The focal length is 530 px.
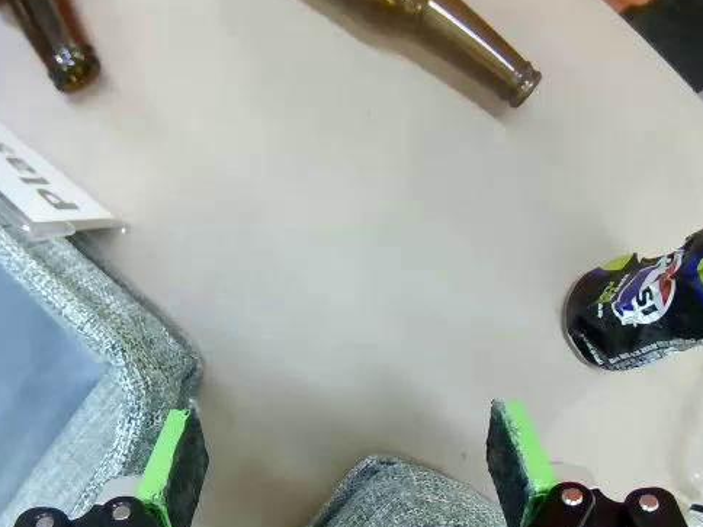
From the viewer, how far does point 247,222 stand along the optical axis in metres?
0.257

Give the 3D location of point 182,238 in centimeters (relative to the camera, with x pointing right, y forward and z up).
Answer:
(-8.3, 25.1, 1.2)

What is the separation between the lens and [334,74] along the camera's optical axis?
10.93 inches

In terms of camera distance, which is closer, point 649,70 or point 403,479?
point 403,479

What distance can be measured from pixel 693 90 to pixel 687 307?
0.235 m

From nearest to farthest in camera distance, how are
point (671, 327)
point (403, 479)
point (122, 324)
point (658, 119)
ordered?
point (122, 324) → point (671, 327) → point (403, 479) → point (658, 119)

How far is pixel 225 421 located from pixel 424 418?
0.326 feet

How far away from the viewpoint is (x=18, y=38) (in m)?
0.250

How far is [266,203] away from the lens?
26.0 centimetres

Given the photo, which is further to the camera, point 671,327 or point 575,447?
point 575,447

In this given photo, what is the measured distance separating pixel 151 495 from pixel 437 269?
7.91 inches

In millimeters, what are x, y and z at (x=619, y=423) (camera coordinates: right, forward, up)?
(160, 277, -94)

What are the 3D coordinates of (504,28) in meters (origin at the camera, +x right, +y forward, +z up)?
(0.098, 0.304, 0.150)

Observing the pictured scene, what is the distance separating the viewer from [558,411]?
0.888 feet

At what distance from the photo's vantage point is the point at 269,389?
247mm

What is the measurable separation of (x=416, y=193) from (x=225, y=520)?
0.193 meters

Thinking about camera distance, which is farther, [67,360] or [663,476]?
[663,476]

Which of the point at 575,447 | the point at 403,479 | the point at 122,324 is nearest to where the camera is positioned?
the point at 122,324

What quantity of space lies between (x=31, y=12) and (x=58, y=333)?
0.551 ft

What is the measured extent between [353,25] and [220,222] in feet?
0.455

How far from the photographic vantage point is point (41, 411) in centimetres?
21.7

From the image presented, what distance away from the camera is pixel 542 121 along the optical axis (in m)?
0.297

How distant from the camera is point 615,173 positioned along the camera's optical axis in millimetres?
301
